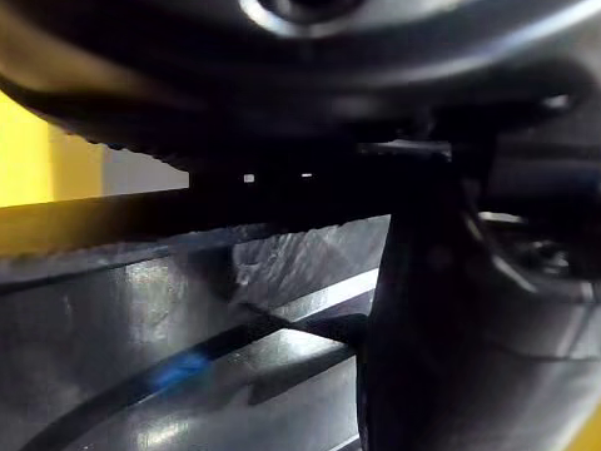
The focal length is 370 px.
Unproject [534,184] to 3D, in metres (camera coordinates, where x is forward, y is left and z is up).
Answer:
(0.054, -0.034, 0.006)

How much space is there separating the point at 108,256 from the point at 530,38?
65 millimetres

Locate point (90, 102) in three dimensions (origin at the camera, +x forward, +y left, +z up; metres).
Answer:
(0.055, 0.030, 0.018)

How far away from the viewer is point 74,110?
0.06 meters

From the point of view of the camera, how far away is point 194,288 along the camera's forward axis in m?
0.08

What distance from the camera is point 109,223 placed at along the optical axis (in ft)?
0.22

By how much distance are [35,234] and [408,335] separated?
0.06 metres

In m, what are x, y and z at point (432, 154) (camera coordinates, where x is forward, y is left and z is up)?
(0.066, -0.023, 0.012)

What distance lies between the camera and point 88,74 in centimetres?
5.0

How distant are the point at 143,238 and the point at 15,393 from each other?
4.0 centimetres

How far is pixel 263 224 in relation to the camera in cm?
7.0

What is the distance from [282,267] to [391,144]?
0.114 feet

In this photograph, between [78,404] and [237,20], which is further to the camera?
[78,404]

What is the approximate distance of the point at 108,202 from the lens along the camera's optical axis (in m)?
0.08

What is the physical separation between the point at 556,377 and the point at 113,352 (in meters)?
0.08

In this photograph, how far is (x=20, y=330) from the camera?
6.5 cm

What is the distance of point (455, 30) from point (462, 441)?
64mm

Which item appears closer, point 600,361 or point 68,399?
point 600,361

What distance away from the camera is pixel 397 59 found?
4.6cm

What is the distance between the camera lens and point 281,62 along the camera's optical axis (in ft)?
0.15

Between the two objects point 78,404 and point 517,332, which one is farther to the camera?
point 78,404
